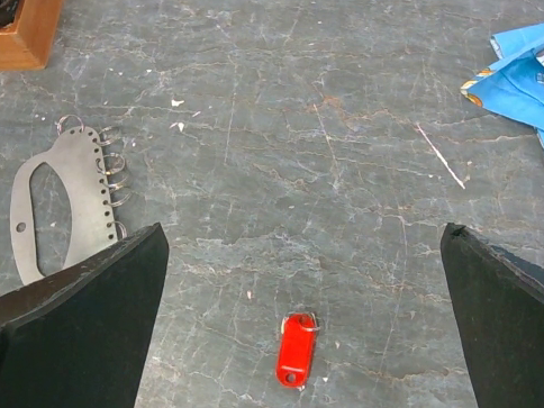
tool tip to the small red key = 21 cm
